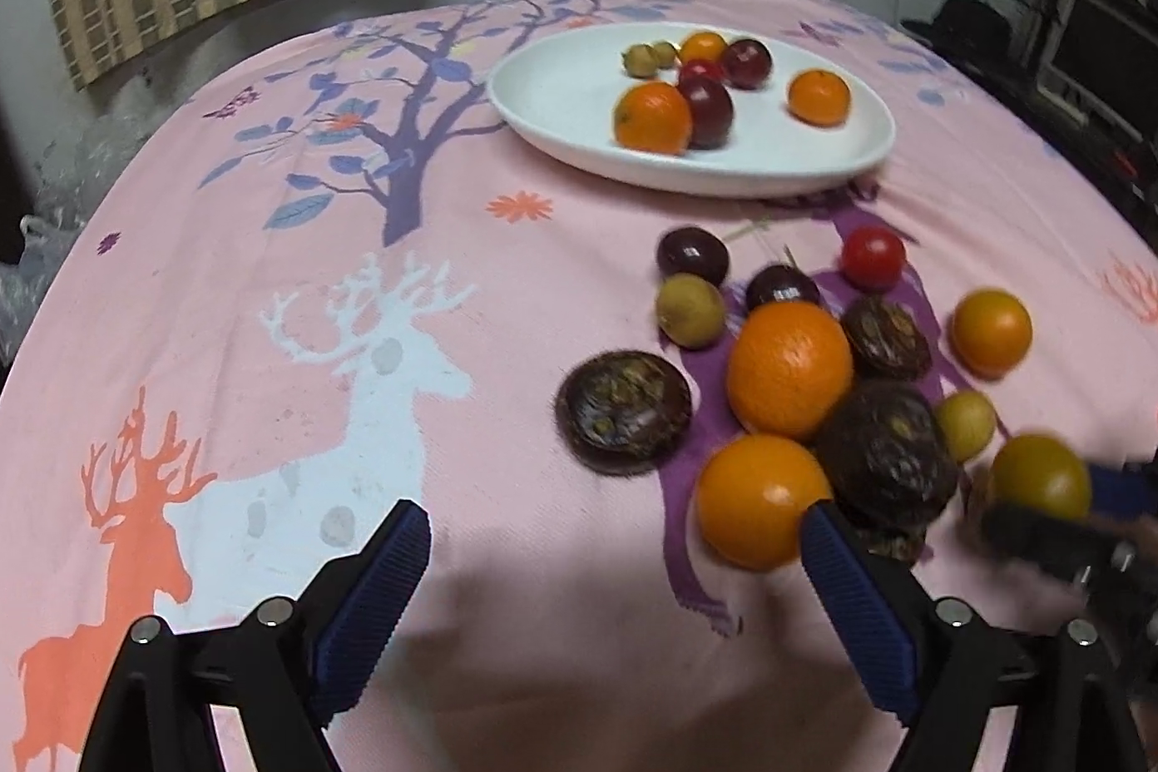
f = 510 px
### If this image loads line by line from the top down, which of the red tomato at (873, 257) or the dark wrinkled fruit at (626, 411) appears on screen first?
A. the dark wrinkled fruit B. the red tomato
B. the red tomato

### If the red tomato at (873, 257) and the dark wrinkled fruit at (626, 411) traded places in a tray, with the red tomato at (873, 257) moving to where the dark wrinkled fruit at (626, 411) is, which way in the image would the red tomato at (873, 257) move, right or left?
A. right B. left
B. left

